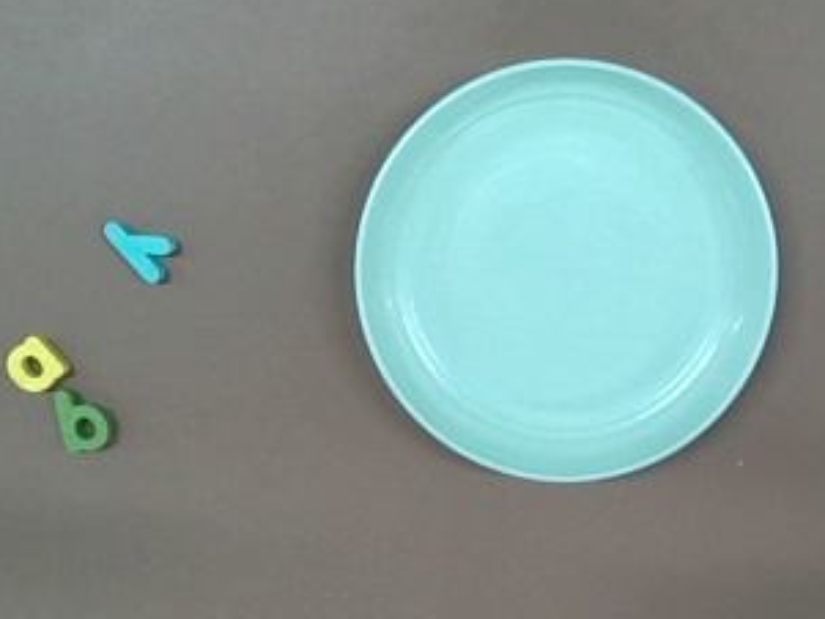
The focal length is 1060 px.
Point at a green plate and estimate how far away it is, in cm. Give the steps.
Pixel: (565, 242)
Edge pixels: (357, 271), (777, 271)
Apparent span = 777 - 357 = 420 px
Physical span: about 19.8 cm
Distance from the camera = focal length * physical span / apparent span = 1060 * 19.8 / 420 = 50.0 cm
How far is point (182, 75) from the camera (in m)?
0.504
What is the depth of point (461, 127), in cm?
49.4
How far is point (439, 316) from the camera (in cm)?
52.1
